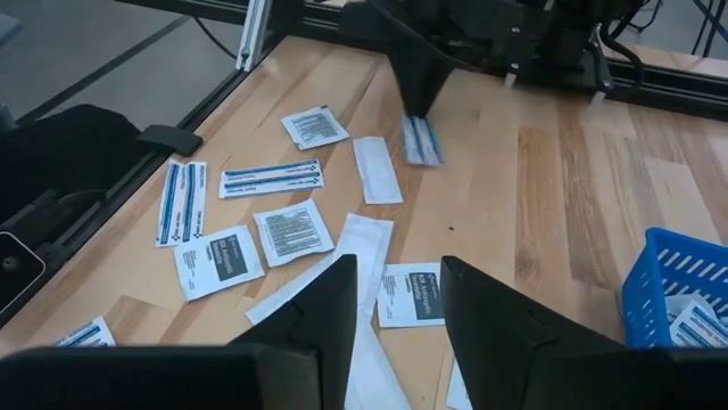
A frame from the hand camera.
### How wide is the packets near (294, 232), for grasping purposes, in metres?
0.052

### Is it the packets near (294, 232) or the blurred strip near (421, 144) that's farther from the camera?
blurred strip

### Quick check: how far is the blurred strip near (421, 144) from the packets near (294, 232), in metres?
0.165

